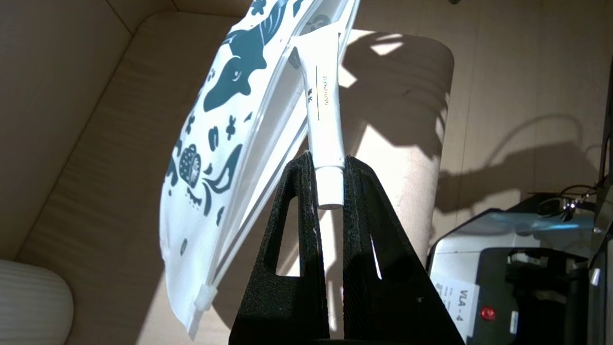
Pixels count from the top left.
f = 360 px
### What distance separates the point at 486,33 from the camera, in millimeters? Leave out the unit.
1232

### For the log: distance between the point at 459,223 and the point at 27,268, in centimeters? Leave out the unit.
100.2

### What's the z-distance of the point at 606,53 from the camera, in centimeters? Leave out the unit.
116.2

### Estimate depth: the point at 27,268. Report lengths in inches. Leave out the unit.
10.9

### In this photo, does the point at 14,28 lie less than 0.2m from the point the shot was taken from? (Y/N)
N

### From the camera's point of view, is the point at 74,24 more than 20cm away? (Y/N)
Y

